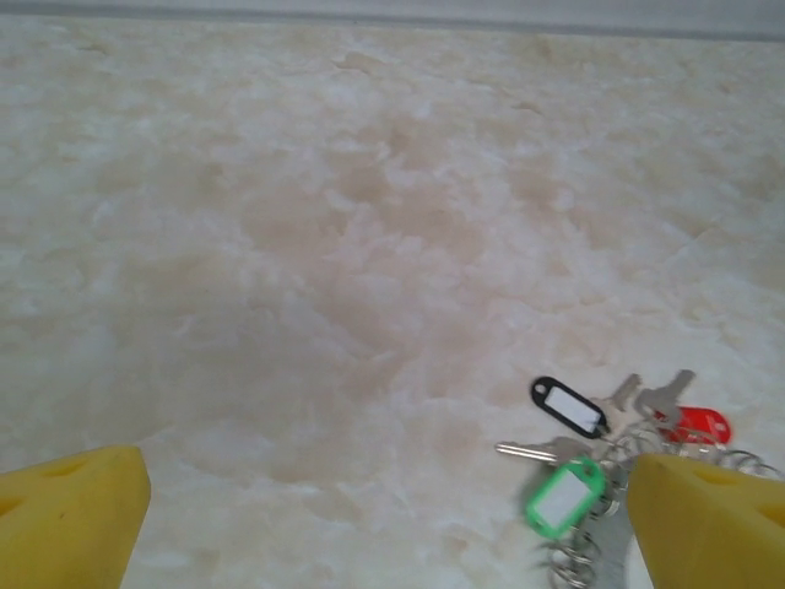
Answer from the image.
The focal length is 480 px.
**Current distance from fingertips to the red key @ (x=699, y=425)?**
27.8 cm

**In the left-right direction, how far is the green tag @ (x=564, y=495) from the fingers?**
9.3 cm right

**What is the projected distance from the fingertips to the green tag @ (x=564, y=495) along the approach direction?**
11.3 cm

